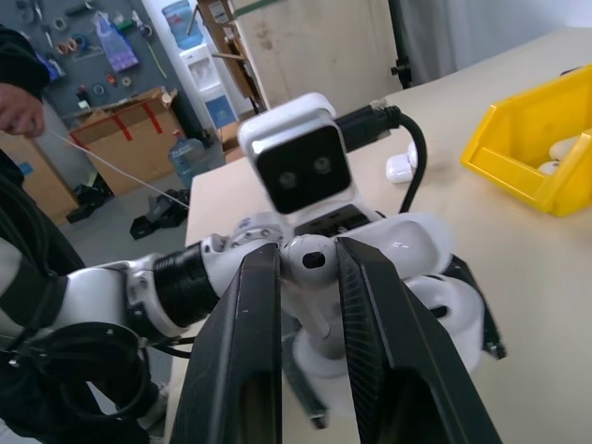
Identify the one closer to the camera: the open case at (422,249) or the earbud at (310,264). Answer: The earbud
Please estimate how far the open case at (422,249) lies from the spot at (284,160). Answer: 7.8 cm
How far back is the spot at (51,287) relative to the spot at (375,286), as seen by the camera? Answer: 18.0 cm
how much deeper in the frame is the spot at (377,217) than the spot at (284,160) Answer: 2.7 cm
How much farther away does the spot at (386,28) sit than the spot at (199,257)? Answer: 81.5 cm
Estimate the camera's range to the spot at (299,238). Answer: 10.2 cm
